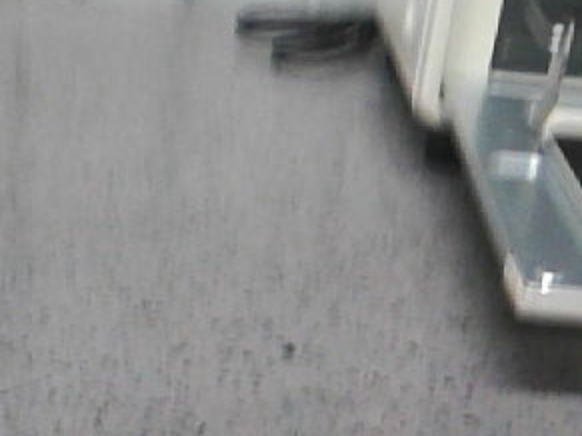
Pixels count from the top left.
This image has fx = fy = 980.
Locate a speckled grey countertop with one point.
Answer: column 51, row 331
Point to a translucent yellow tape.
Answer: I don't see a translucent yellow tape.
